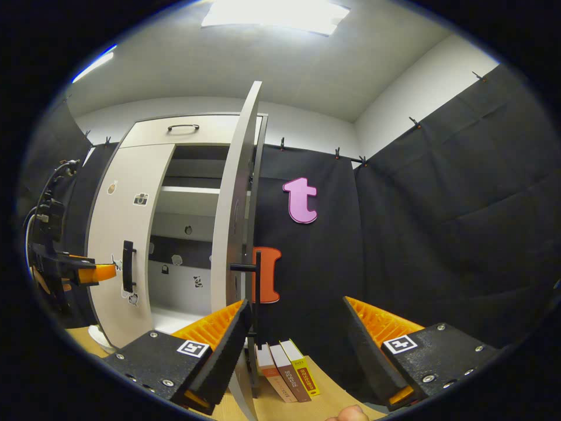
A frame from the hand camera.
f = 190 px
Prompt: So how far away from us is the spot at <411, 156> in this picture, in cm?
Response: 64.8 centimeters, roughly.

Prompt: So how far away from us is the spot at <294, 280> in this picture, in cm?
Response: 70.0 centimeters, roughly.

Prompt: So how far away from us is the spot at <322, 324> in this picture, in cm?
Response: 61.7 centimeters, roughly.

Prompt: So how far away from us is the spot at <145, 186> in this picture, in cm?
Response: 31.3 centimeters, roughly.

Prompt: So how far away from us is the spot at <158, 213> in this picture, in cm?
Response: 58.8 centimeters, roughly.

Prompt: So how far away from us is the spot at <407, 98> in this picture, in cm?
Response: 97.4 centimeters, roughly.

